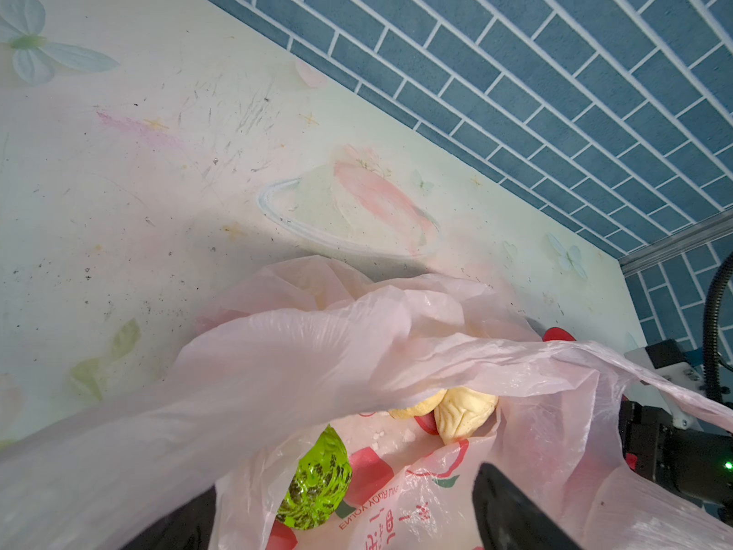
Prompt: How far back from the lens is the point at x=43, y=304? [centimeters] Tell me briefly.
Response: The depth of the point at x=43, y=304 is 20.7cm.

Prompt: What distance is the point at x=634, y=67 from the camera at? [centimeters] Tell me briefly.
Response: The camera is separated from the point at x=634, y=67 by 51.1cm.

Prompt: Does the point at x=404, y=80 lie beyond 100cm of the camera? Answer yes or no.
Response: No

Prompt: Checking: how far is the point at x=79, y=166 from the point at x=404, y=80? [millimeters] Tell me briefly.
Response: The distance of the point at x=79, y=166 from the point at x=404, y=80 is about 471mm.

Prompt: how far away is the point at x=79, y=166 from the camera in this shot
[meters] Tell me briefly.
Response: From where the picture was taken, the point at x=79, y=166 is about 0.263m away.

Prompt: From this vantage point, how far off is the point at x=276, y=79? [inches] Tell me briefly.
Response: Looking through the camera, the point at x=276, y=79 is about 17.7in away.

